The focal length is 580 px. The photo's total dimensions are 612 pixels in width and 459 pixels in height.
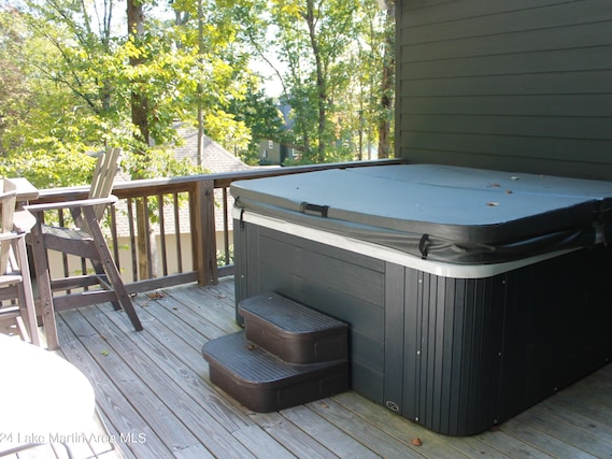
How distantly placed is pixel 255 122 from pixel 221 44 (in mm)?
7776

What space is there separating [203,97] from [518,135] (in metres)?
7.86

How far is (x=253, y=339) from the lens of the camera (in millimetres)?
2966

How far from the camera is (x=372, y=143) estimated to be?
1902cm

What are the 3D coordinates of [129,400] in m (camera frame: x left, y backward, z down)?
(0.83, -2.75, 0.81)

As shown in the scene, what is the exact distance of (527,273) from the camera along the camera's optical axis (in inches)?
95.4

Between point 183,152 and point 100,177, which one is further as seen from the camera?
point 183,152

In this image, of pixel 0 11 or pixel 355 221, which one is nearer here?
pixel 355 221

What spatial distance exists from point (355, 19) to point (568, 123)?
13196 millimetres

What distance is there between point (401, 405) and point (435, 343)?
1.25ft

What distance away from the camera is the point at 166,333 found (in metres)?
3.53

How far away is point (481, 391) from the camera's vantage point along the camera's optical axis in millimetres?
2394

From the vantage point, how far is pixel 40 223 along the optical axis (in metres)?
3.56

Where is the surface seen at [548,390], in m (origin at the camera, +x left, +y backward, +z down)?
(-1.15, -2.71, 0.76)

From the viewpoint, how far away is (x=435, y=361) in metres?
2.39

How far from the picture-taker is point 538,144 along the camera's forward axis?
4052 millimetres

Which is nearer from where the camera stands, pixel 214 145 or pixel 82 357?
pixel 82 357

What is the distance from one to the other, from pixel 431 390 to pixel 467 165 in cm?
262

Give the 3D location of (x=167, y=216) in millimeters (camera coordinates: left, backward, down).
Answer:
(3544, -14861, -330)

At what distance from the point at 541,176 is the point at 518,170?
0.47 metres

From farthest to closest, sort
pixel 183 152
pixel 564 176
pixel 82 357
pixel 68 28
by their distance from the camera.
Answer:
pixel 183 152, pixel 68 28, pixel 564 176, pixel 82 357

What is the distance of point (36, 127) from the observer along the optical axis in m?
12.5

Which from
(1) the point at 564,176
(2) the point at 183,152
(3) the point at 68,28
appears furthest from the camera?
(2) the point at 183,152
